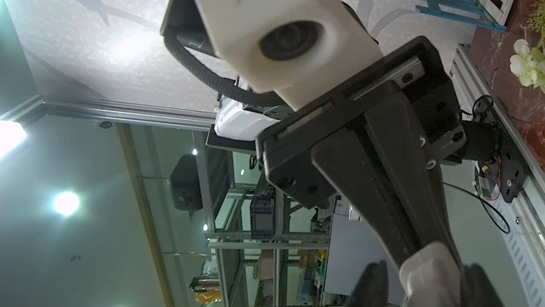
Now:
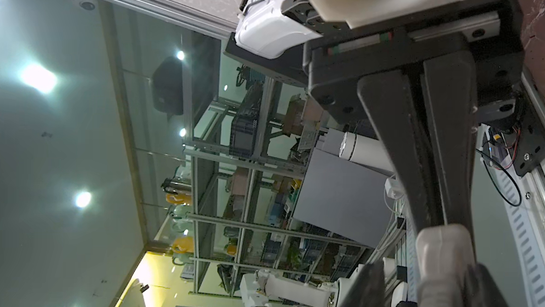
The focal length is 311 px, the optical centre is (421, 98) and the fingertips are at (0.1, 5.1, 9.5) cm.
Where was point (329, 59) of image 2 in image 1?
[280, 143]
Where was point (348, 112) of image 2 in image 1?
[314, 192]
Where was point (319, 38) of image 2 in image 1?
[273, 125]
